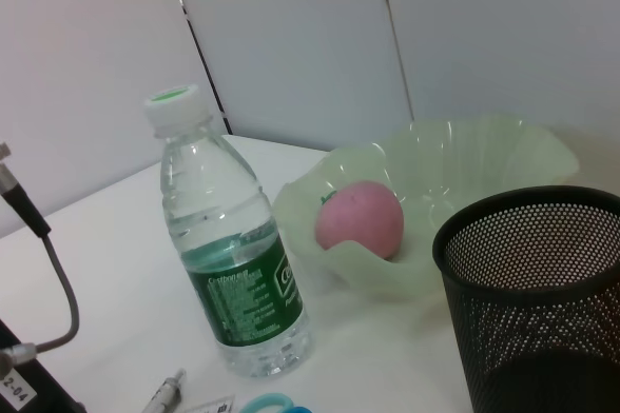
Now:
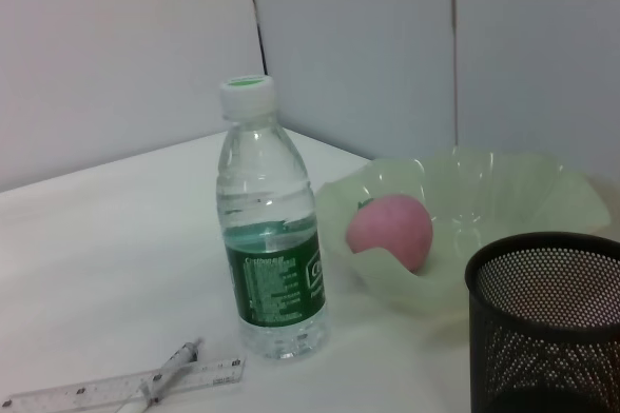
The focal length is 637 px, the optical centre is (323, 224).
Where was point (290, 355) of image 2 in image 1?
[277, 370]
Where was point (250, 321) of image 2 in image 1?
[228, 343]
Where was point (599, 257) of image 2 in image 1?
[570, 207]
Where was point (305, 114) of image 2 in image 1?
[257, 118]
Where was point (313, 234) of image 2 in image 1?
[275, 240]
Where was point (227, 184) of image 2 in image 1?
[173, 206]
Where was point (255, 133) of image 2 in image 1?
[192, 146]
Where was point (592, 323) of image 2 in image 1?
[577, 277]
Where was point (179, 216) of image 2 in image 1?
[145, 246]
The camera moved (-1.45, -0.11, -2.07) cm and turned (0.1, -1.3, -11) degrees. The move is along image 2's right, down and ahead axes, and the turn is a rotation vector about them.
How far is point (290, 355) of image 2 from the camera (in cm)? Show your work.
Same point in image 1: (277, 370)
Lens distortion: small
Without the rotation = (277, 370) rotated by (-0.1, 1.3, 11) degrees = (264, 361)
Shift in x = 264 - 290 = -26 px
Pixels from centre = 264 - 323 = -59 px
Depth = (focal length * move right - pixels from centre * move ahead) / shift = (637 * (-1.45) - (-59) * (-2.07)) / (-26) = (-923.65 - 122.13) / (-26) = -1045.78 / (-26) = 40.2 cm
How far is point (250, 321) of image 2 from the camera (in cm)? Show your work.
Same point in image 1: (228, 343)
Lens distortion: small
Without the rotation = (228, 343) rotated by (-0.1, 1.3, 11) degrees = (222, 325)
Shift in x = 222 - 250 = -28 px
Pixels from centre = 222 - 323 = -101 px
Depth = (focal length * move right - pixels from centre * move ahead) / shift = (637 * (-1.45) - (-101) * (-2.07)) / (-28) = (-923.65 - 209.07) / (-28) = -1132.72 / (-28) = 40.5 cm
